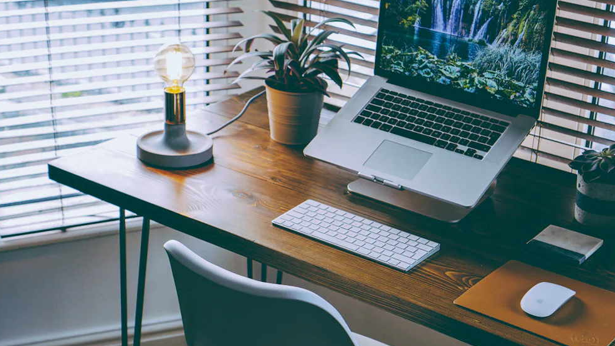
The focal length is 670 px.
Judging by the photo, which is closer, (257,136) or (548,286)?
(548,286)

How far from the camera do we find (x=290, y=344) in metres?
0.92

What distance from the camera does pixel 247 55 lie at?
1.55m

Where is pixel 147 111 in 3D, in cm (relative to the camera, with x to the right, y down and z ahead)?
(-46, -17, 194)

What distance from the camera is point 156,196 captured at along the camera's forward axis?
1321mm

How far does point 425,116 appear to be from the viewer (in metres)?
1.44

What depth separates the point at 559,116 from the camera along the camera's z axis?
155cm

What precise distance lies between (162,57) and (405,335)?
1046 mm

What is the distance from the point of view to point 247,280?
2.99ft

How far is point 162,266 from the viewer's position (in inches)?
80.1

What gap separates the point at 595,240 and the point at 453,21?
0.52m

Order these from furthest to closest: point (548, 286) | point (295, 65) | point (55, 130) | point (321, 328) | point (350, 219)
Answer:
point (55, 130)
point (295, 65)
point (350, 219)
point (548, 286)
point (321, 328)

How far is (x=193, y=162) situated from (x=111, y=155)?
7.6 inches

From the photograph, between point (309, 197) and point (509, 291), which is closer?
point (509, 291)

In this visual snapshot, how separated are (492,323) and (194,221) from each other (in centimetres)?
56

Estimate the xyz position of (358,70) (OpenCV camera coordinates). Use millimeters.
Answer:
(143, -287, 1882)

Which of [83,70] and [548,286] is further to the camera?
[83,70]

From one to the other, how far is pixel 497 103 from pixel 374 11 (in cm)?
54

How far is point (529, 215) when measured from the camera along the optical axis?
132 centimetres

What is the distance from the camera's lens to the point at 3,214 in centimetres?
180

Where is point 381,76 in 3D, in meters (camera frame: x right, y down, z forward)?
(0.17, -0.22, 1.53)

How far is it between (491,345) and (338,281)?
26cm

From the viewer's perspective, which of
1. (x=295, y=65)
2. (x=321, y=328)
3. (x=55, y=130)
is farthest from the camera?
(x=55, y=130)
